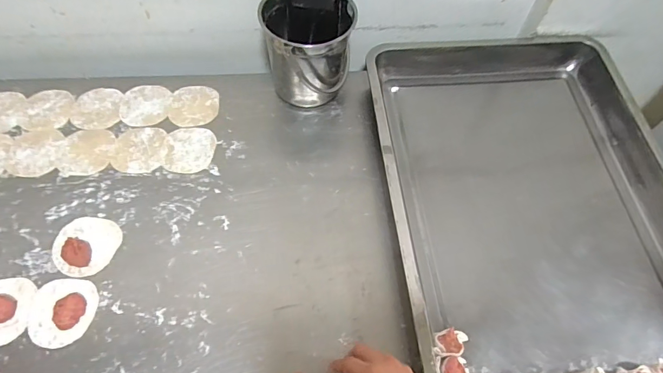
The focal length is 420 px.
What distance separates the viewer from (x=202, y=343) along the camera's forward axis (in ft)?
1.568

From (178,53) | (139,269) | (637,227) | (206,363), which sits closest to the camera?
(206,363)

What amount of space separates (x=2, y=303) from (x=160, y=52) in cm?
43.6

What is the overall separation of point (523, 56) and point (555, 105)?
11.3 centimetres

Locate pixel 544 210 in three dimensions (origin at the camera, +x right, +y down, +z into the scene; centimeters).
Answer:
(31.1, 3.6, 62.0)

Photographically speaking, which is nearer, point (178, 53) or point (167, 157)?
point (167, 157)

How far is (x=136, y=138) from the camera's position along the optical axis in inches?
24.50

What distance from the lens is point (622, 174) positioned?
0.627 metres

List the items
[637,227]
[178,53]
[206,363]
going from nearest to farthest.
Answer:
[206,363] < [637,227] < [178,53]

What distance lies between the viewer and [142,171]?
59.6 centimetres

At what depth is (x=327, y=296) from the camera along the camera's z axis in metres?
0.519

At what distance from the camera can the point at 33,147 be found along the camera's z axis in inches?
23.84

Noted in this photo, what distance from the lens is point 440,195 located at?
0.614m

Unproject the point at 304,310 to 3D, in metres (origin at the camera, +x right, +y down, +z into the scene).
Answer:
(-0.034, 0.155, 0.508)

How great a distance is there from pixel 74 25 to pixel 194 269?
435 millimetres

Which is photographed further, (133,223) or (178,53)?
(178,53)

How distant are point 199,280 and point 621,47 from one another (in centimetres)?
78.2

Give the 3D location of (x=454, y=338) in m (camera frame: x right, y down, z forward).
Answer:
(0.138, 0.172, 0.465)

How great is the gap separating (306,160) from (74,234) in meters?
0.330

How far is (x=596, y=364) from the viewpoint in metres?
0.486

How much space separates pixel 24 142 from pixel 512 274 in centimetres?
72.8

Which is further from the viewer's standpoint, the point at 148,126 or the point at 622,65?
the point at 622,65

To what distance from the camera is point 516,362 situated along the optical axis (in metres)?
0.490
